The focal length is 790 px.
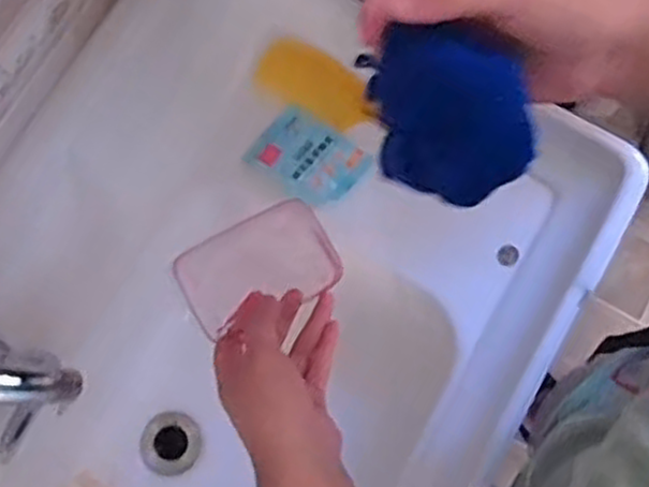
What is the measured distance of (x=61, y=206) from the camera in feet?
2.484

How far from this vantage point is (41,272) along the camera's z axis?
2.498 feet

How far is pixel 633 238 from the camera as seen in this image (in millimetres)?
1504

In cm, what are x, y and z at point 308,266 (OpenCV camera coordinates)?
(-1.2, 1.8, 61.9)

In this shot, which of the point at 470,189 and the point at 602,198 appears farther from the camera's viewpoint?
the point at 602,198

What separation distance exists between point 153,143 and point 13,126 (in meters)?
0.146

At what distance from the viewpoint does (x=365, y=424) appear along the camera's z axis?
0.828m

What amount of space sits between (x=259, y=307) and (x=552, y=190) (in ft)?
1.046

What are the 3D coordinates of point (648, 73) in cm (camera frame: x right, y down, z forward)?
(16.4, -8.6, 39.1)

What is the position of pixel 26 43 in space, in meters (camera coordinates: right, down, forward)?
(-0.229, -0.154, 0.617)

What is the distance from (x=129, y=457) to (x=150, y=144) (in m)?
0.311

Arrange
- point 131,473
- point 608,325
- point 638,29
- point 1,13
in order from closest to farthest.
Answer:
point 638,29
point 1,13
point 131,473
point 608,325

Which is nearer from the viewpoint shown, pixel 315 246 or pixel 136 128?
pixel 315 246

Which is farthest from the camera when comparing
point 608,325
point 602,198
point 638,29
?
point 608,325

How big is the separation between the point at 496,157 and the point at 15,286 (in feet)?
1.710

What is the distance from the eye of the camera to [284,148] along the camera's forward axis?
2.380ft

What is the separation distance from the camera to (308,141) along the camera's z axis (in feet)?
2.399

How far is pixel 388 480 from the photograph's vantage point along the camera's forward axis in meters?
0.816

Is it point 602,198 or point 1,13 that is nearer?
point 1,13

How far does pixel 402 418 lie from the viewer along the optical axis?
32.76 inches

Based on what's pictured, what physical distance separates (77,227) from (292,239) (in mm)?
262

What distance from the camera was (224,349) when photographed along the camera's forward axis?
1.931 feet

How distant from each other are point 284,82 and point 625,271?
99.3cm
